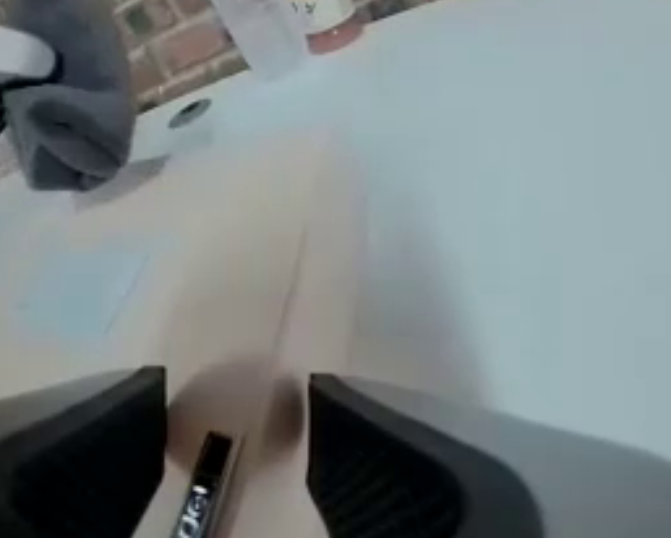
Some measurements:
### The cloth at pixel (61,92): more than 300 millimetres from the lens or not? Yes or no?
No.

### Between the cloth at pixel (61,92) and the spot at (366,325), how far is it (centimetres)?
18.3 centimetres.

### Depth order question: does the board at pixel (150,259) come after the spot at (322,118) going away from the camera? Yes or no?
No.

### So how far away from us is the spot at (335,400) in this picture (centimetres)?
10.3 centimetres.

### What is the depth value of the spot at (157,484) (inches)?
4.2 inches.

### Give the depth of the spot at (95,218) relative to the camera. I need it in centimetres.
16.9 centimetres.

